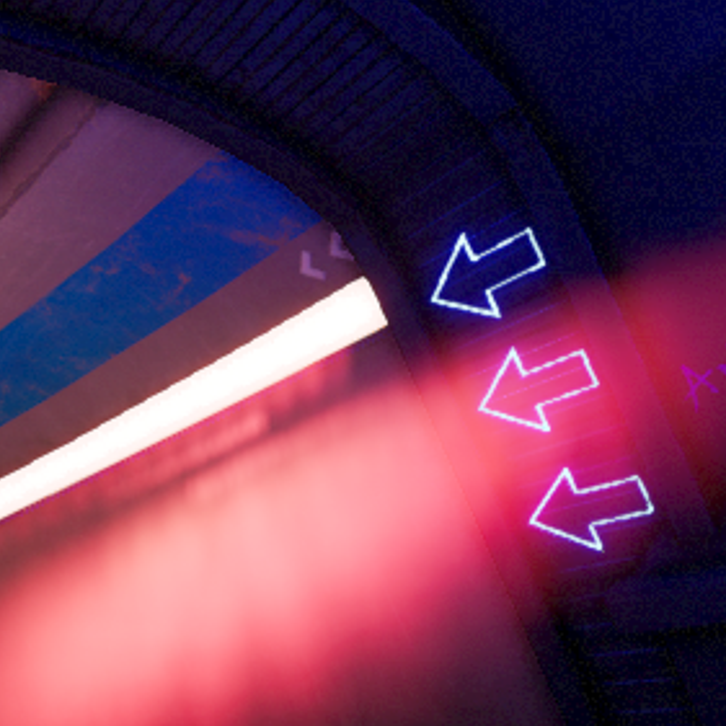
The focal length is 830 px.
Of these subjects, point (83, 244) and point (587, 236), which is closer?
point (587, 236)

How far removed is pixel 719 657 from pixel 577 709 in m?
1.94

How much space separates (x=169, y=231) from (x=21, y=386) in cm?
479

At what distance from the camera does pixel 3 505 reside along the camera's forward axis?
1600 centimetres

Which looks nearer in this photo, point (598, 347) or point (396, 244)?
point (598, 347)

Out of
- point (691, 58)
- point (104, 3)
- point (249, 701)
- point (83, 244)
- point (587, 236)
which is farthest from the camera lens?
point (249, 701)

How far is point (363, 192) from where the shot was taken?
10076 mm

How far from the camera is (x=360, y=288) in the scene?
11.6 metres

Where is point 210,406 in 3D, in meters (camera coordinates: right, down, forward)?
(-2.60, 0.78, 13.56)

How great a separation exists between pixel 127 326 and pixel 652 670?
848 cm

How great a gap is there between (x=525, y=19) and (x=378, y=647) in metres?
8.56

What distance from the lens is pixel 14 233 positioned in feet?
34.5

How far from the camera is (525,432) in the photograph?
32.2 feet

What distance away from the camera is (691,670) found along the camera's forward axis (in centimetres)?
892

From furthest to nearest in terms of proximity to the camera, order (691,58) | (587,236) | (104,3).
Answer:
1. (587,236)
2. (691,58)
3. (104,3)

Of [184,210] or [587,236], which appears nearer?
[587,236]

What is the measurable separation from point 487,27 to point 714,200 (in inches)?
104

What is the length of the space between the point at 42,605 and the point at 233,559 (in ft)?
16.6

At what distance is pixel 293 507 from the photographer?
12.7 m

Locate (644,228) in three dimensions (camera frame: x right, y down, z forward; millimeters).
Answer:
(2627, -1229, 8756)

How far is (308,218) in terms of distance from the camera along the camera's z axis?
1066cm

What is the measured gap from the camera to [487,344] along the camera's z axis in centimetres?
988

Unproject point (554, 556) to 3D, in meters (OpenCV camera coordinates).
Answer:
(2.15, 2.32, 9.94)
